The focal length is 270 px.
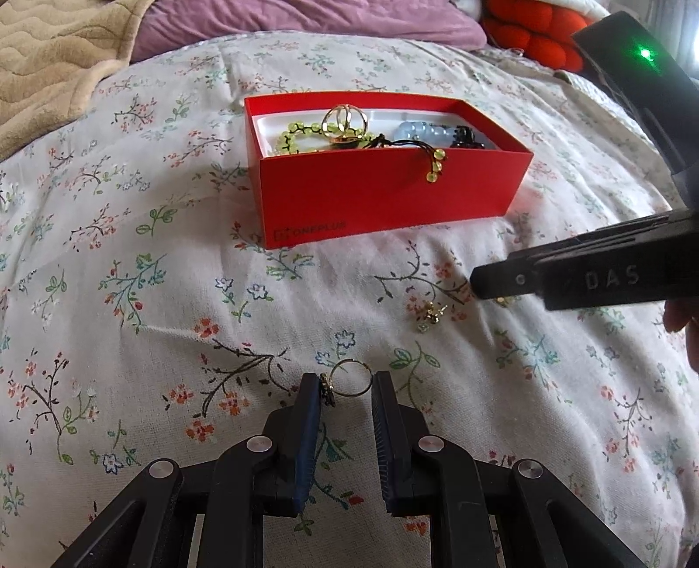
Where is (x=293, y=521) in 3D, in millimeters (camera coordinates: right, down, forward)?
(-19, 79, 88)

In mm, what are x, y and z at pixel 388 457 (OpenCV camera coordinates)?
(10, 42, 73)

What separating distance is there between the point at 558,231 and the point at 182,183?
0.894 ft

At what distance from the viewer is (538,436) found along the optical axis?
0.367ft

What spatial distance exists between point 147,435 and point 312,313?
91mm

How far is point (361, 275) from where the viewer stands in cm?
16.1

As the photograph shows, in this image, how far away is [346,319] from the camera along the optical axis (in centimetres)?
14.3

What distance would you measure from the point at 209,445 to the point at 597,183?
439 mm

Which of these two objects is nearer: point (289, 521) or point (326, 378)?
point (289, 521)

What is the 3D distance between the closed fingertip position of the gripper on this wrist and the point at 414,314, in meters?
0.044

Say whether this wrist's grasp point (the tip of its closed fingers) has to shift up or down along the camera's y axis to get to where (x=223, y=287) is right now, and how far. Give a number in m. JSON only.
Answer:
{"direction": "up", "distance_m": 0.037}

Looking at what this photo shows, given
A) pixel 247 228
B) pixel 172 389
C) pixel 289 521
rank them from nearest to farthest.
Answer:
pixel 289 521, pixel 172 389, pixel 247 228

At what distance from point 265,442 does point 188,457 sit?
4.9cm

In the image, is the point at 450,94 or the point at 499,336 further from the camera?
the point at 450,94

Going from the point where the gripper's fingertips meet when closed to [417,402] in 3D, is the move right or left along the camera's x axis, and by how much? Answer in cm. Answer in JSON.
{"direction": "right", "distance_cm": 2.8}

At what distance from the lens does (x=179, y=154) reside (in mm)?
205

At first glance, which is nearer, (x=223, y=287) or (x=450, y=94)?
(x=223, y=287)

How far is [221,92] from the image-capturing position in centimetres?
26.7

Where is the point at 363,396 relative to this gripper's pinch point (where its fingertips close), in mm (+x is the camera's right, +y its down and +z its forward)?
(6, 7, -9)

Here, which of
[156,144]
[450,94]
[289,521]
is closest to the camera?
[289,521]

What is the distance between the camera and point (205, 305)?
0.134 metres

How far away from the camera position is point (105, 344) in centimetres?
11.5

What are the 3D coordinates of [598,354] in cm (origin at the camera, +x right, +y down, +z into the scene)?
(14.6, 3.6, 14.1)

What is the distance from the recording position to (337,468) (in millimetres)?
102

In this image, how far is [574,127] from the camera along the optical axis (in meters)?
0.363

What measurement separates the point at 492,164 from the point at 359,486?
0.601 feet

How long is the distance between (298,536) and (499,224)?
0.213 meters
